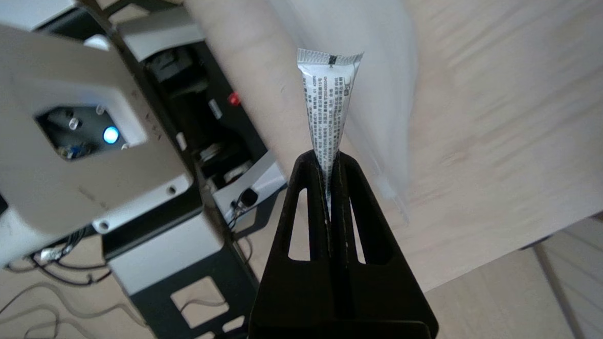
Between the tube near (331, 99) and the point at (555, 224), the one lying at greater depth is the point at (555, 224).
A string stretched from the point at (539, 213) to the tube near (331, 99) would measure 21.4 cm.
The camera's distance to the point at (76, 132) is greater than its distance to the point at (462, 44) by 18.5 cm.
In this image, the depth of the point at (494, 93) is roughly 21.8 cm.
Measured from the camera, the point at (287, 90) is 21.9 cm away.
